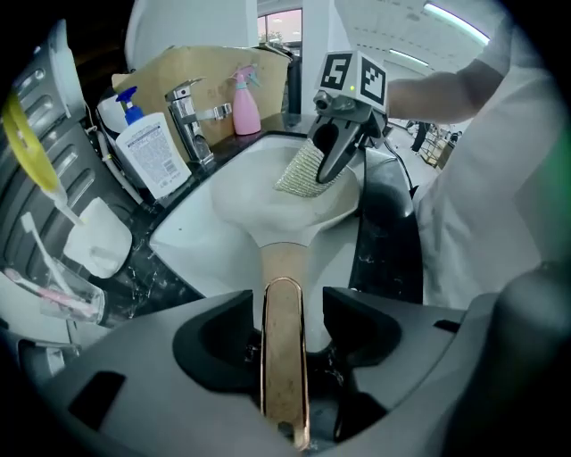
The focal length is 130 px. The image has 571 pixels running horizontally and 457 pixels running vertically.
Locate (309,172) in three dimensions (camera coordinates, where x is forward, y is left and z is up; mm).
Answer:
(197, -35, 81)

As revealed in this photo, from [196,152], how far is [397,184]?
435 mm

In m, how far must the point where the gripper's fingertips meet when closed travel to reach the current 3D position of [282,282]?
0.01

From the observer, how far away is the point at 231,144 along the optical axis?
0.33 meters

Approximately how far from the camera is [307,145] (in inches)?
6.63

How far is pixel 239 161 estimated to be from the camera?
0.31m

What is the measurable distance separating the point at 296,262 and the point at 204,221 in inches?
8.15

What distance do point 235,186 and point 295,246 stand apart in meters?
0.22

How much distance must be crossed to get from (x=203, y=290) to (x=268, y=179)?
27.4 centimetres

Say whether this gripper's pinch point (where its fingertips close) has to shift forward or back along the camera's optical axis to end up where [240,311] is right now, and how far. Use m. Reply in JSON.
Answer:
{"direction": "back", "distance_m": 0.041}

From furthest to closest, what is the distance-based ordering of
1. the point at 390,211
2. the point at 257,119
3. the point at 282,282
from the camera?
the point at 257,119
the point at 390,211
the point at 282,282

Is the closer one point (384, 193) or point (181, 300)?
point (181, 300)

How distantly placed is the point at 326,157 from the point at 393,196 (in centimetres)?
13.2

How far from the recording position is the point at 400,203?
0.18 meters

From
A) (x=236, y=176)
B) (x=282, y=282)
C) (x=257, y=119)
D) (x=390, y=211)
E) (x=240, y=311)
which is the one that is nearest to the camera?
(x=240, y=311)

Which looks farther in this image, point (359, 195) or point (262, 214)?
point (262, 214)

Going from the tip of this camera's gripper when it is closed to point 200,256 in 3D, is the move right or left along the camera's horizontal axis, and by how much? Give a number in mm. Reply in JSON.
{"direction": "left", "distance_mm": 157}

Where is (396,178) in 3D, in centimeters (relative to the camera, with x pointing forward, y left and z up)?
(22.3, -22.6, 9.6)

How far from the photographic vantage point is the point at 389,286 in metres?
0.12

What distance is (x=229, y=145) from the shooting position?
0.33 metres

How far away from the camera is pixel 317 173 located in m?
0.20

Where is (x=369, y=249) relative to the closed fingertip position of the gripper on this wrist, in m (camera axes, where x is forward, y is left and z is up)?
(0.031, -0.089, 0.026)

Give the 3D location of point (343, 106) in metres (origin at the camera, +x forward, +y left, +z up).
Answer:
(0.145, -0.082, 0.169)

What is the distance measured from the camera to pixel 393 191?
20.0cm

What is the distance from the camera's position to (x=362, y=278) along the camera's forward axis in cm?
12.4

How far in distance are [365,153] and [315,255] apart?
11.28 inches

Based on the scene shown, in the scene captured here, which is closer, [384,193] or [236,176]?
[384,193]
